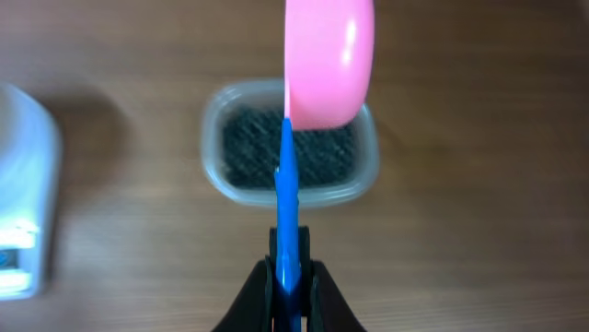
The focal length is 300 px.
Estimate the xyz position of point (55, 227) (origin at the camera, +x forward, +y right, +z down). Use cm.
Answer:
(30.7, -24.5, 6.4)

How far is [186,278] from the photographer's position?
1.004 ft

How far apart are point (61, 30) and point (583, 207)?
0.689 m

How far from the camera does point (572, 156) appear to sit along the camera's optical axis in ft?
1.274

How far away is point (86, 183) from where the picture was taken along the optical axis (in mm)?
322

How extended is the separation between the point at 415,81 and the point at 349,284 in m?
0.273

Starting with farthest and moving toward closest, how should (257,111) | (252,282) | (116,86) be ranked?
(116,86)
(257,111)
(252,282)

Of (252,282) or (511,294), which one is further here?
(511,294)

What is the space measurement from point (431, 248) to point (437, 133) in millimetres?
144

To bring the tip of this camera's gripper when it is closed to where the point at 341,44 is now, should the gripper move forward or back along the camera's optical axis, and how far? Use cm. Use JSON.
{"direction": "forward", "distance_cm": 1.8}

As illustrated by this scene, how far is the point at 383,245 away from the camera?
0.334 m

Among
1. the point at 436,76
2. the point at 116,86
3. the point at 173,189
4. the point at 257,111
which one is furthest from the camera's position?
the point at 436,76

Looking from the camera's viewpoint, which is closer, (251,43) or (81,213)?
(81,213)

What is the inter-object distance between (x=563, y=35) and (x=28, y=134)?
708 mm

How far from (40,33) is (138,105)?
159mm

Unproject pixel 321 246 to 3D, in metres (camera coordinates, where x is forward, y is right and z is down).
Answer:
(0.328, 0.033, 0.089)

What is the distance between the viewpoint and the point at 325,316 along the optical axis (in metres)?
0.061

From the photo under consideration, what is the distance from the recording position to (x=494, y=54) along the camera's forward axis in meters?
0.423

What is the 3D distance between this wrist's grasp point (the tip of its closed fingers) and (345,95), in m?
0.073

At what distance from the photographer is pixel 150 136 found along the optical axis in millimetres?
343

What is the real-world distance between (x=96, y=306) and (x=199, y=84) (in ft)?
0.861

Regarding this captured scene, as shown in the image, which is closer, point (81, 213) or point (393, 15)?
point (81, 213)

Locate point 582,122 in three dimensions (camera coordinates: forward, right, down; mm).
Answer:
(405, 398, -59)

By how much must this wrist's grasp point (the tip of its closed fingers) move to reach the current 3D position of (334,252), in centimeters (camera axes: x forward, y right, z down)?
(23.2, 4.7, 6.0)

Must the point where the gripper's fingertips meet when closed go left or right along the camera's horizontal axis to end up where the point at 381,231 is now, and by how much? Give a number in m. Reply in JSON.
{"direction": "right", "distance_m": 0.102}

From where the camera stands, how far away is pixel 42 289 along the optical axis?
291 mm

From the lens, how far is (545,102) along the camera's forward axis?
0.408 meters
